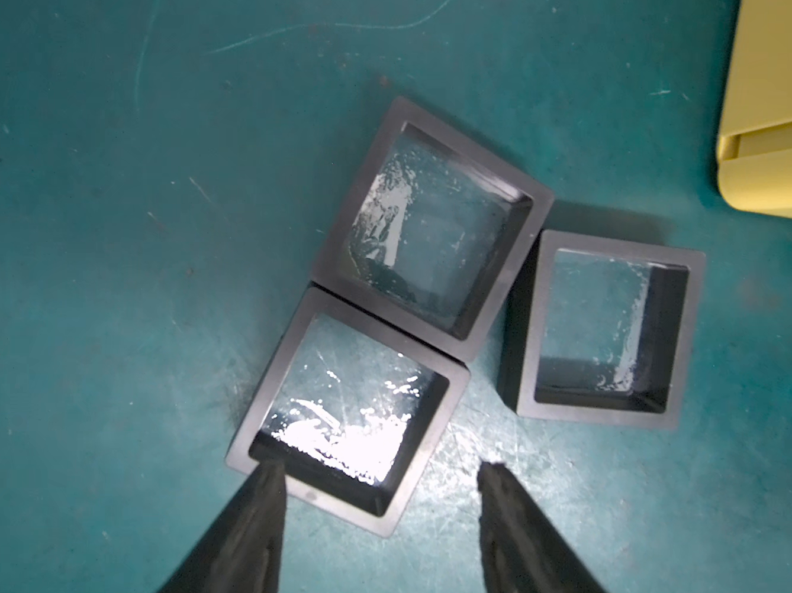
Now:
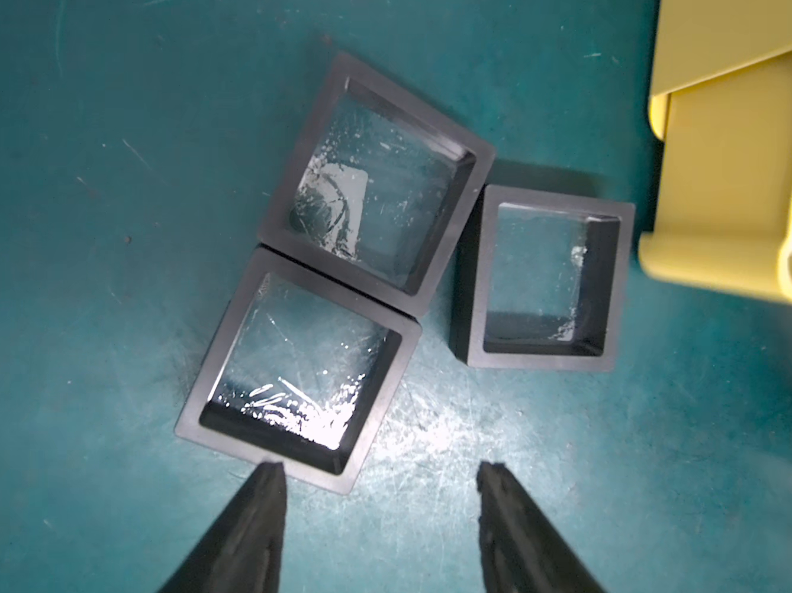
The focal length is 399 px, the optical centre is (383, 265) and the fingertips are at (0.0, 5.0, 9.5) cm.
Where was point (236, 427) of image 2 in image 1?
[282, 459]
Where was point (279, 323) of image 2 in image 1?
[326, 359]
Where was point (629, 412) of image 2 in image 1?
[692, 472]
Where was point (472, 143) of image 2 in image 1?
[528, 187]
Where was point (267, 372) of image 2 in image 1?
[313, 405]
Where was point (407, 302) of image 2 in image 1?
[456, 346]
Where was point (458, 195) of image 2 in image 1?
[513, 239]
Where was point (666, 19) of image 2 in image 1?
[740, 52]
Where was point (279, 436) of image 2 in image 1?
[322, 471]
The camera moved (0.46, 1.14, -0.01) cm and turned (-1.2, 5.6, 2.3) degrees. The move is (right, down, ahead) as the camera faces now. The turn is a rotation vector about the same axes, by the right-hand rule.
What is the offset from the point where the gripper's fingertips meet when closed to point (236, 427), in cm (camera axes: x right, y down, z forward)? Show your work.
In image 1: (282, 459)
Lens distortion: small
Without the rotation = (282, 459) rotated by (1.2, -5.6, -2.3) degrees = (249, 459)
Shift in y = 459 - 427 = 32 px
Pixels from centre = 459 - 265 = 194 px
Depth = (focal length · move down - pixels from centre · move ahead) / shift = (399 · 1.14 - 194 · (-0.01)) / 32 = (454.86 - (-1.94)) / 32 = 456.8 / 32 = 14.3 cm
Right of the camera ≈ -5.3 cm
Down from the camera ≈ 5.5 cm
Offset = (right, down, depth) - fingertips = (-5.3, 5.5, 14.3) - (0.0, 5.0, 9.5) = (-5.3, 0.5, 4.8) cm
Between the fingers? no
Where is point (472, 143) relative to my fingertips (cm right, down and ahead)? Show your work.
In image 1: (528, 187)
Lens distortion: small, but non-square pixels can throw off triangulation
Estimated depth ≈ 15.1 cm
Right of the camera ≈ 3.3 cm
Down from the camera ≈ -4.3 cm
Offset = (right, down, depth) - fingertips = (3.3, -4.3, 15.1) - (0.0, 5.0, 9.5) = (3.3, -9.3, 5.6) cm
Between the fingers? no
